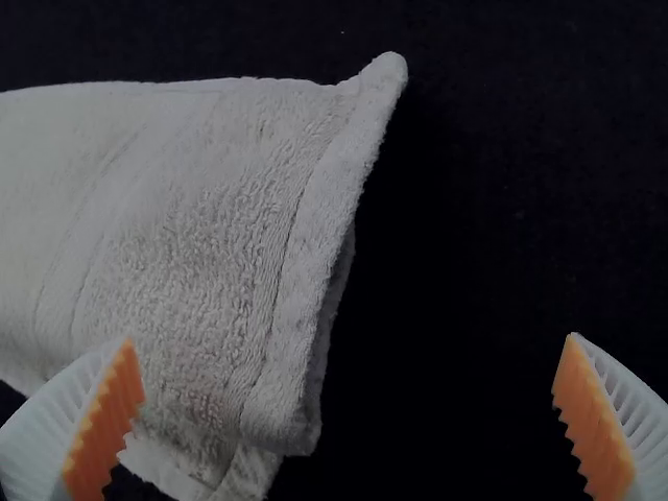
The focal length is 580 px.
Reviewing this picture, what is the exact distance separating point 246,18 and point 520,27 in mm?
104

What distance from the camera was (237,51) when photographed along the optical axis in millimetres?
196

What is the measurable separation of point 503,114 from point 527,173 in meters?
0.020

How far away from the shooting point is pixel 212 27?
20.7cm

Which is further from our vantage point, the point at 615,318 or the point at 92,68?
the point at 92,68

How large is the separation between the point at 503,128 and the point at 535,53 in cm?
3.1

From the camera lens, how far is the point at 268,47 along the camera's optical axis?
0.628 feet

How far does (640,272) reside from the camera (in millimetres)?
127

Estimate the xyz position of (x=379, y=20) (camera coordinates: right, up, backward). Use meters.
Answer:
(0.013, 0.083, -0.180)

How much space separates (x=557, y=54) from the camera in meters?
0.154

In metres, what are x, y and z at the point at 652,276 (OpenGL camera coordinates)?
(0.078, -0.003, -0.125)

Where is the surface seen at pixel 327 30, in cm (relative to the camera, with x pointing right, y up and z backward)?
(-0.5, 8.1, -18.5)

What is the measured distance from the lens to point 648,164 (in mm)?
134

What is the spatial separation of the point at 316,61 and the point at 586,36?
0.297 feet

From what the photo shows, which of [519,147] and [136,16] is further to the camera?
[136,16]

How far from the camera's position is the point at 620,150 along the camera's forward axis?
13.8 cm

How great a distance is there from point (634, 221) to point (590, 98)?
0.130ft

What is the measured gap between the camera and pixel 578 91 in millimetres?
148

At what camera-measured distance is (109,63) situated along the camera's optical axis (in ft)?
0.738

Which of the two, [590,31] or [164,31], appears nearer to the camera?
[590,31]

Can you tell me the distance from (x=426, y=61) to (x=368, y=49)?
0.067 feet
